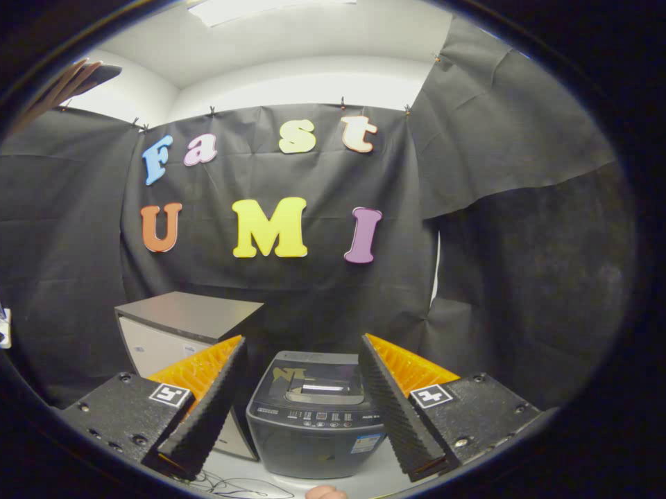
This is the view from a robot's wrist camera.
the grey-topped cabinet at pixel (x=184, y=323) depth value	41.0 centimetres
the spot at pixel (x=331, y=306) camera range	101.3 centimetres
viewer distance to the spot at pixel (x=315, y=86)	100.7 centimetres
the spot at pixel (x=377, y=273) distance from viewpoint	101.9 centimetres
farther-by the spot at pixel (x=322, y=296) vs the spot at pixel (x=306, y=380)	44.6 centimetres
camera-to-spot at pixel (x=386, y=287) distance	100.6 centimetres
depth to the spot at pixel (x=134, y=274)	93.5 centimetres
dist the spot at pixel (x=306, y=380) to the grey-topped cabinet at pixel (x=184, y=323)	40.7 centimetres
